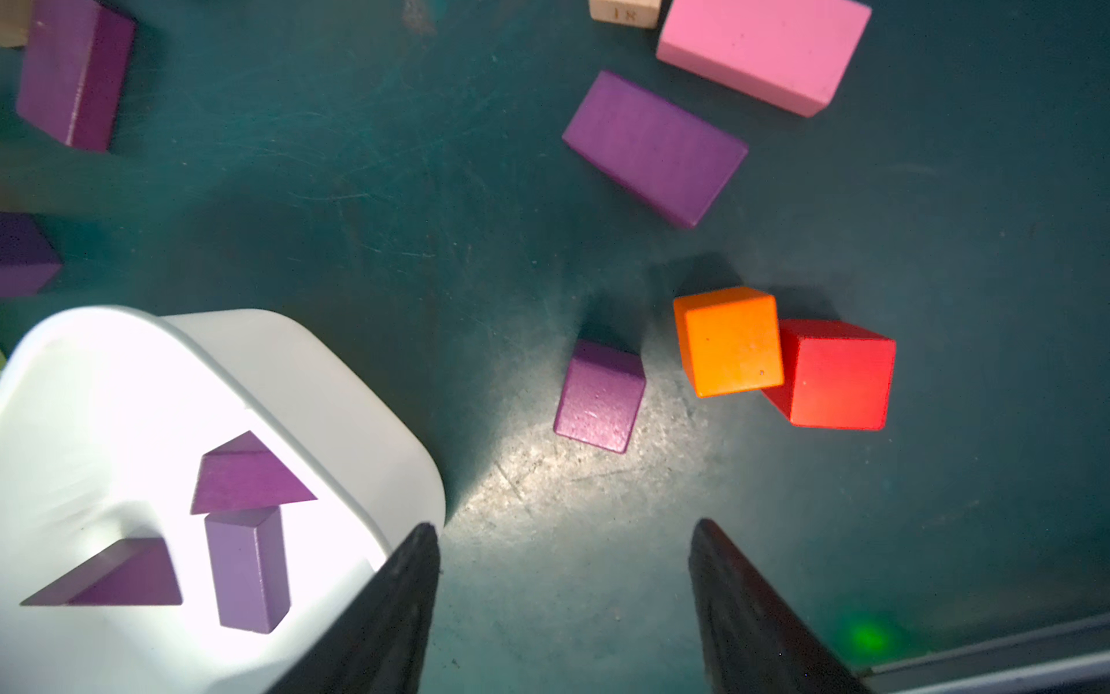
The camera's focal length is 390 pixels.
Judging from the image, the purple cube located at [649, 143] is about 6.2 cm long.
